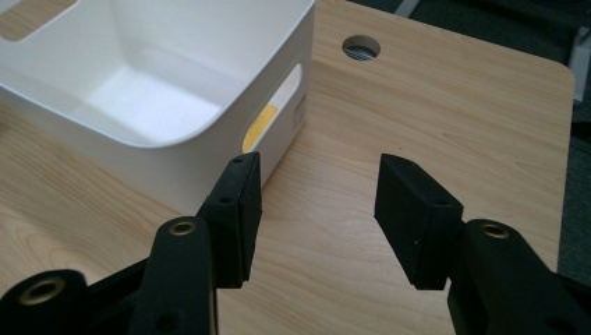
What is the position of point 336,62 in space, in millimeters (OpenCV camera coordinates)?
(53, -132, 382)

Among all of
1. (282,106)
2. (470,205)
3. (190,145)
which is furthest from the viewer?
(470,205)

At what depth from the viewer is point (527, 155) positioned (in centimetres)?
31.3

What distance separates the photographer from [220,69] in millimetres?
360

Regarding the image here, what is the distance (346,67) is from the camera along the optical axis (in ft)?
1.235

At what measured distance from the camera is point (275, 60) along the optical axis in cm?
18.0

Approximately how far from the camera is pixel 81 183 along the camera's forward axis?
30.3 centimetres

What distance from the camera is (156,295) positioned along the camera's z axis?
5.1cm

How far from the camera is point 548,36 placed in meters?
1.352

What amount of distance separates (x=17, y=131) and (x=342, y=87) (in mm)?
370

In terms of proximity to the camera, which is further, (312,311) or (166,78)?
(166,78)

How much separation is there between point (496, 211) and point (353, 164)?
141 millimetres

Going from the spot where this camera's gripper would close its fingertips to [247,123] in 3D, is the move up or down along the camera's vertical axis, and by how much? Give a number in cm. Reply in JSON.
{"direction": "up", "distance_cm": 3.4}

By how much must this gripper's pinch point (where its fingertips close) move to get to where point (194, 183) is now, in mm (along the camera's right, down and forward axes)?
(-71, 4, 75)

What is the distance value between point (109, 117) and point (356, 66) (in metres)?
0.296

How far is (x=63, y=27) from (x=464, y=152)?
1.404 feet

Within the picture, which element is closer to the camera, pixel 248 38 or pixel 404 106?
pixel 248 38

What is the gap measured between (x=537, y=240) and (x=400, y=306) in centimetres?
14.2

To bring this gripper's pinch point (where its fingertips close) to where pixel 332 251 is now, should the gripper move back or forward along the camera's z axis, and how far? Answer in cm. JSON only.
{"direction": "forward", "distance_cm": 15.5}

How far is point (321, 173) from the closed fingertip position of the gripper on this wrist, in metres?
0.193

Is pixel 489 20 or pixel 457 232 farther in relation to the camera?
pixel 489 20

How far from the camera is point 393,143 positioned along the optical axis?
1.057 ft

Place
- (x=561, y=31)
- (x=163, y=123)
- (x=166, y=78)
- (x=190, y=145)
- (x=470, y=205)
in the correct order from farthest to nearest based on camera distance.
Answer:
1. (x=561, y=31)
2. (x=166, y=78)
3. (x=163, y=123)
4. (x=470, y=205)
5. (x=190, y=145)

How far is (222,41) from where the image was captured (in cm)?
32.8

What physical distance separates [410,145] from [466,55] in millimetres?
168

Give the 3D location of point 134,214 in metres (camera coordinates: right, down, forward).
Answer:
(-0.152, 0.045, 0.286)

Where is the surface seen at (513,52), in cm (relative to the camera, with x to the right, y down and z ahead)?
(28.2, -14.8, 38.7)
